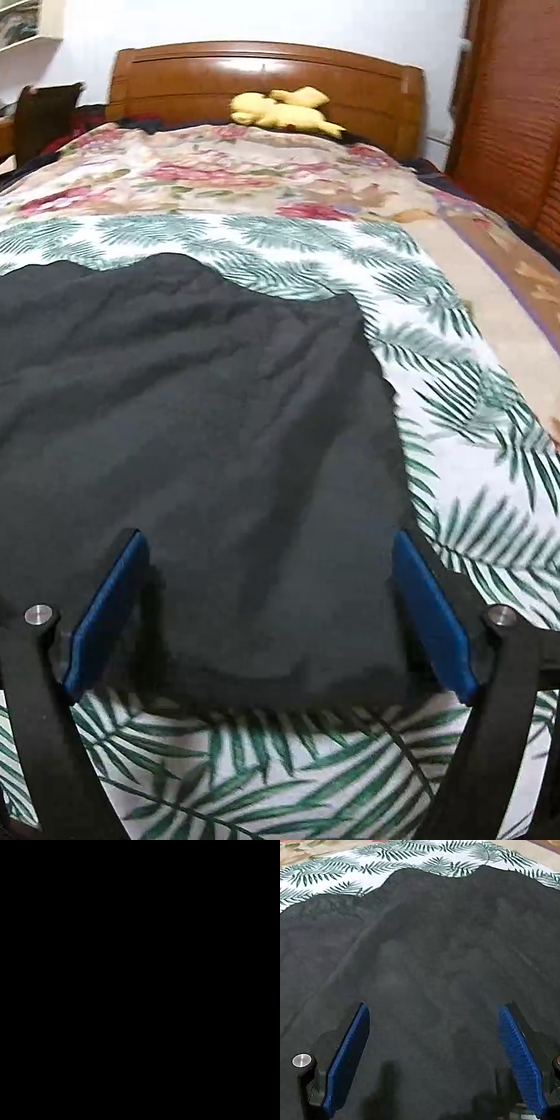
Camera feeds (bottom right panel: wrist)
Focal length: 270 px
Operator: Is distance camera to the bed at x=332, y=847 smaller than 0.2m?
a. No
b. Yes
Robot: a. No
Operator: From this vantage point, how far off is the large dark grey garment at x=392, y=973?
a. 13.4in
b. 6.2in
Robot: b. 6.2in
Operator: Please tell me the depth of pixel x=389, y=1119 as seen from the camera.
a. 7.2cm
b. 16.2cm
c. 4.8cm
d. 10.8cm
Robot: d. 10.8cm
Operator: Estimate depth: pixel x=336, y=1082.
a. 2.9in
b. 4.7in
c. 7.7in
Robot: a. 2.9in
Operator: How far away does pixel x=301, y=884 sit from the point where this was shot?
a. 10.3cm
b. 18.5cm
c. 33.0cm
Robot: c. 33.0cm
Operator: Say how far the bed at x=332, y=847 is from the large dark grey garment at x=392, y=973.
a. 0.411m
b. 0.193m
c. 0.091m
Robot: a. 0.411m
